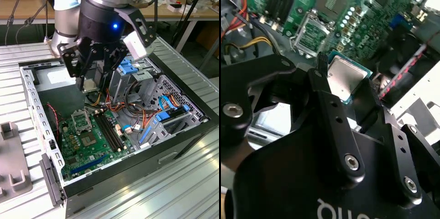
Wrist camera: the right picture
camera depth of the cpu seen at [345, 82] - 6.1 inches
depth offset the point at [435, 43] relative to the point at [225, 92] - 5.4 inches
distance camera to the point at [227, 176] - 2.4 inches
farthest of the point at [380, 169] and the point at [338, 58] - the point at [338, 58]
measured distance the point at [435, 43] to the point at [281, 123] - 8.7 inches
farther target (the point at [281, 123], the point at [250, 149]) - the point at [281, 123]
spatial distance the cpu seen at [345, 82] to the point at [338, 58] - 0.8 inches
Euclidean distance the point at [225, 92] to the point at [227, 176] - 1.2 inches
